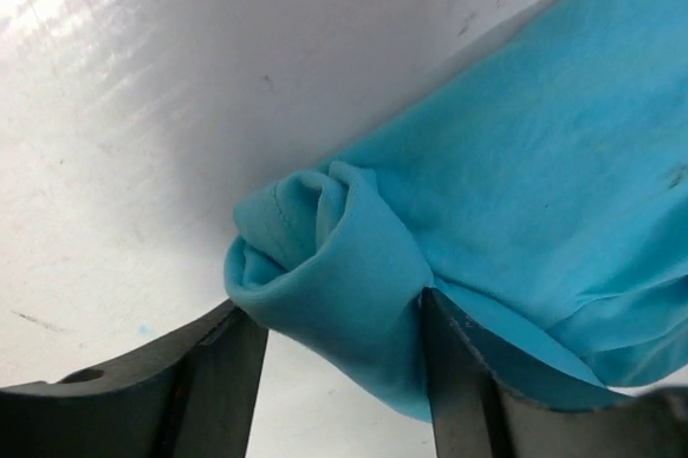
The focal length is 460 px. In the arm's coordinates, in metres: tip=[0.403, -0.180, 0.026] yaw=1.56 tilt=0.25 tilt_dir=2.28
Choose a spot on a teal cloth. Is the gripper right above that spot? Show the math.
Teal cloth: at (560, 189)
Spot straight below the gripper: (345, 295)
Gap right in the picture ≈ 0.070 m
Gap up in the picture ≈ 0.028 m
Picture right, in the arm's axes = (cos(yaw), sin(yaw)) = (cos(1.56), sin(1.56)) = (0.011, 1.000)
Picture up, in the arm's axes = (-sin(yaw), cos(yaw)) = (-1.000, 0.011)
Move = gap right × picture right + gap up × picture up = 0.070 × (0.011, 1.000) + 0.028 × (-1.000, 0.011) = (-0.027, 0.070) m
New position = tip + move = (0.403, -0.180) + (-0.027, 0.070) = (0.376, -0.110) m
Distance to move = √((-0.027)² + 0.070²) = 0.075 m
Lined up (within 0.02 m)? 0.075 ≥ 0.02, so no
